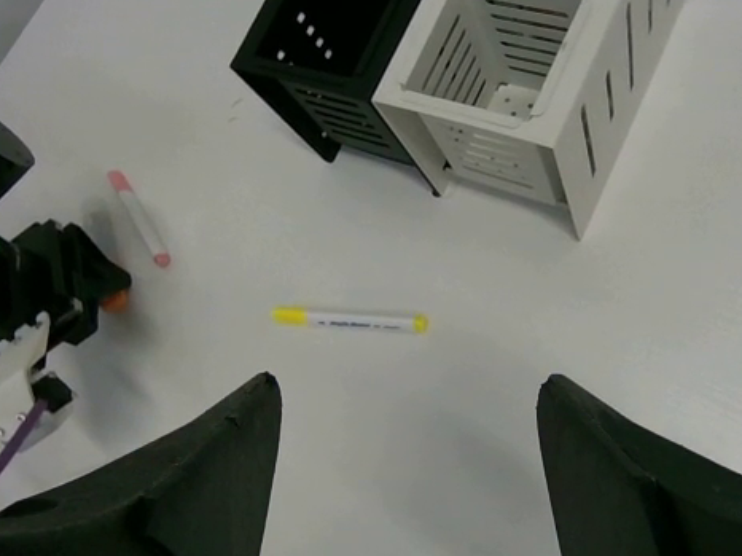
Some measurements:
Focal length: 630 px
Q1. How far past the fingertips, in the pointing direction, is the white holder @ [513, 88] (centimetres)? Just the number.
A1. 31

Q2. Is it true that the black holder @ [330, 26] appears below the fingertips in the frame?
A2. no

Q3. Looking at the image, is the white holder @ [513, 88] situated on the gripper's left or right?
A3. right

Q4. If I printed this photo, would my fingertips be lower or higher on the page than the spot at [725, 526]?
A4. higher

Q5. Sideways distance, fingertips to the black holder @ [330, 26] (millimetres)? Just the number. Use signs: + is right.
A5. -56

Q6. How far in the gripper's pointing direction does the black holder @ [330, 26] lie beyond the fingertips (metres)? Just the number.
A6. 0.34

